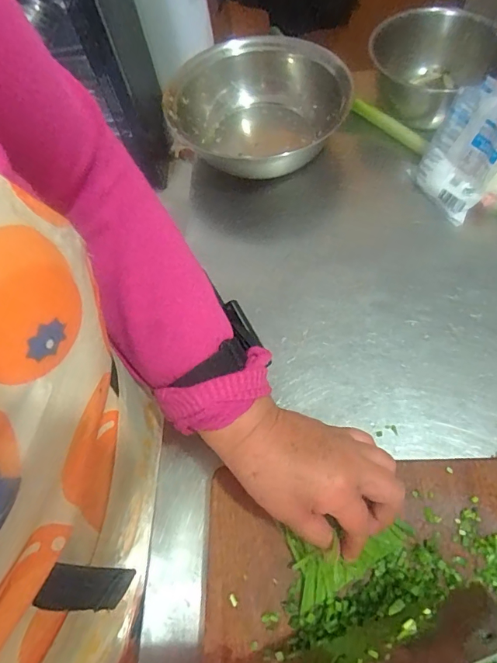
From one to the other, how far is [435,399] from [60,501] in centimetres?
38.7

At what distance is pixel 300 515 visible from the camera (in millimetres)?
335

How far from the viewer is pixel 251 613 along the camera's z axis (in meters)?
0.384

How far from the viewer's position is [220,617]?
1.262 feet

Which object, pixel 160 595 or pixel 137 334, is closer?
pixel 137 334

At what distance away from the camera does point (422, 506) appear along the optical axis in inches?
15.81

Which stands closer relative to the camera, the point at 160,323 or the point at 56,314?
the point at 56,314

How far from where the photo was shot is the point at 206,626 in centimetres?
38.2

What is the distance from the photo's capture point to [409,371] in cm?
48.7

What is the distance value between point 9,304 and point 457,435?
0.435 m

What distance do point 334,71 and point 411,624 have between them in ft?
2.123

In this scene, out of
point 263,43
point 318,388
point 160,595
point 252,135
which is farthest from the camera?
point 252,135

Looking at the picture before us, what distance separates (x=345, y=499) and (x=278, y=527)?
0.355 feet

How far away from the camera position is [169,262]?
31.3cm

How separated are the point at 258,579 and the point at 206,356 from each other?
210 mm

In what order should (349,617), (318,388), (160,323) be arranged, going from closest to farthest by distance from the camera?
(160,323) < (349,617) < (318,388)

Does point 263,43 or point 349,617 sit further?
point 263,43

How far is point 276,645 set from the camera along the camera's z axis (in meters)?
0.371

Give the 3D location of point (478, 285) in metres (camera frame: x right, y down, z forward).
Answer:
(0.282, -0.057, 0.518)

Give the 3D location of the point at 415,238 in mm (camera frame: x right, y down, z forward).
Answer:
(224, -125, 566)

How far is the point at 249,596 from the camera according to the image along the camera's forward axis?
38.9cm

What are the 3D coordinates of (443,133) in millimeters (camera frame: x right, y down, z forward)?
(259, -264, 549)

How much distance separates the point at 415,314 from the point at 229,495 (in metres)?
0.294
